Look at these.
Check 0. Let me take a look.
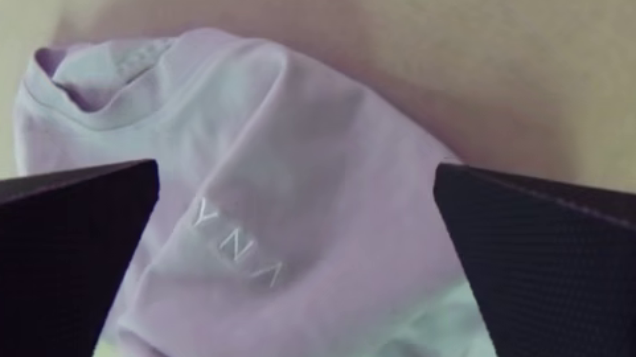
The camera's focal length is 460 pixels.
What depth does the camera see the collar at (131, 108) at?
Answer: 0.199m
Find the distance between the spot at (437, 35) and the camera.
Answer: 0.165m
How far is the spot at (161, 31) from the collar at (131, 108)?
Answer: 0.045m
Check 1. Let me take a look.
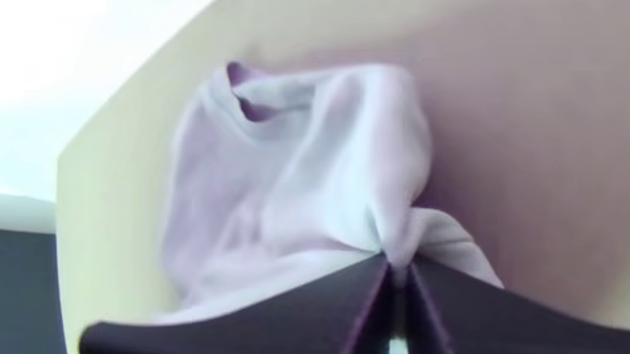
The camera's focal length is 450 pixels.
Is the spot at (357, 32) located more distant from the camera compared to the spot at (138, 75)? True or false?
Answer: False
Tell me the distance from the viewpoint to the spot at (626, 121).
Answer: 0.165m
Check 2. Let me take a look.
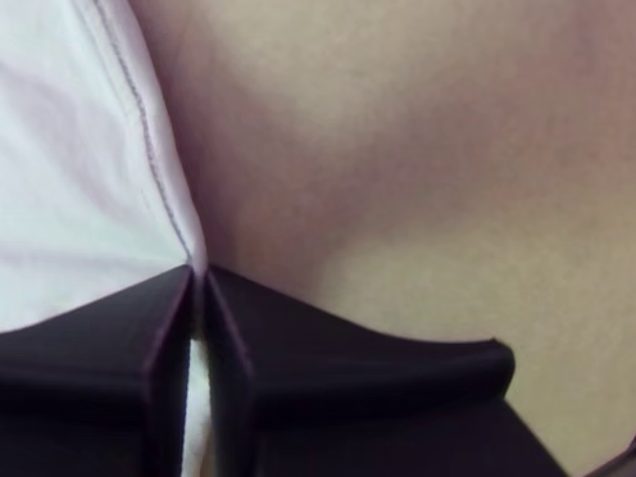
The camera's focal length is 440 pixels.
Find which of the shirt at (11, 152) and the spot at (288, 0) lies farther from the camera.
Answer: The shirt at (11, 152)
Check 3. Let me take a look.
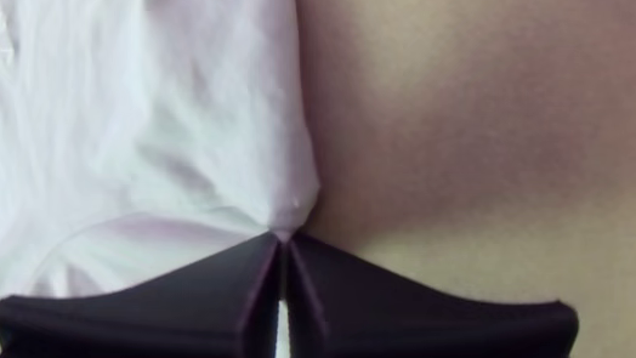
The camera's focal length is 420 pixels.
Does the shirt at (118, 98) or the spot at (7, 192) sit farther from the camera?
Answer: The spot at (7, 192)
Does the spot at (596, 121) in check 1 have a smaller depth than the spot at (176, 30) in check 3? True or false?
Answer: False
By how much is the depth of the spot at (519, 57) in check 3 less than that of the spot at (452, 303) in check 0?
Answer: 0.078m
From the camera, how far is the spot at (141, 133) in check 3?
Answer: 0.119m
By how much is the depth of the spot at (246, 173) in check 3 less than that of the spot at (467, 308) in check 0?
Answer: 0.055m
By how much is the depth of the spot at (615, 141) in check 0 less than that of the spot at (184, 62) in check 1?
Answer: 0.290m
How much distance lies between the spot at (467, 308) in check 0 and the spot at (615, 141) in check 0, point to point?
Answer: 0.085m
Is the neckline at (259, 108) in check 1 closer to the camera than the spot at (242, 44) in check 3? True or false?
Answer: False
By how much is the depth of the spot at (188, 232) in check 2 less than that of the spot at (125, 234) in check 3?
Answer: 0.026m
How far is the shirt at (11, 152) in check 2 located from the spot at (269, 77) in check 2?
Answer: 0.097m
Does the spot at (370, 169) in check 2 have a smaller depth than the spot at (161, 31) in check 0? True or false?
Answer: True
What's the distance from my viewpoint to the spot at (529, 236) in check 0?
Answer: 0.071m
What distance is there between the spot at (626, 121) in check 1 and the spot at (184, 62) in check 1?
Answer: 0.398m
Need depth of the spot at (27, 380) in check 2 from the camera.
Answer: 0.036m
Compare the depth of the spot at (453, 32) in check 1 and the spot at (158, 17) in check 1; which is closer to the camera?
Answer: The spot at (453, 32) in check 1
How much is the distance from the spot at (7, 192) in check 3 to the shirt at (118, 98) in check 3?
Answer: 0.114m
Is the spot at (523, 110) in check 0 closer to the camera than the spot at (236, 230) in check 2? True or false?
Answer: False
